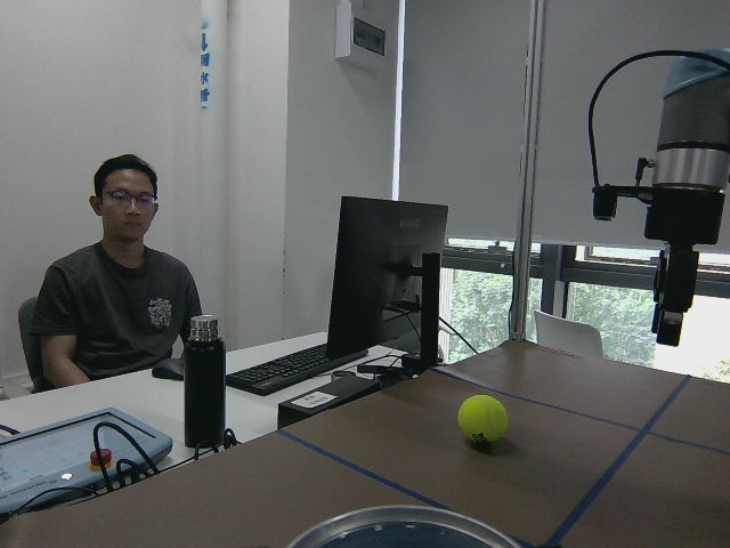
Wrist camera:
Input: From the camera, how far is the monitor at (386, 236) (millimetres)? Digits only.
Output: 1129
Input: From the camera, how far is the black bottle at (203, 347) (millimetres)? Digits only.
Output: 909
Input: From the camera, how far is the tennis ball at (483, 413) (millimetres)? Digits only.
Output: 735
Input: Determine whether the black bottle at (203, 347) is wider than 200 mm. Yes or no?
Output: No.
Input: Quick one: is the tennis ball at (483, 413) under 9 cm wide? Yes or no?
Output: Yes.
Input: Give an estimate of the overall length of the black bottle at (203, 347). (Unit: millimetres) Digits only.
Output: 229
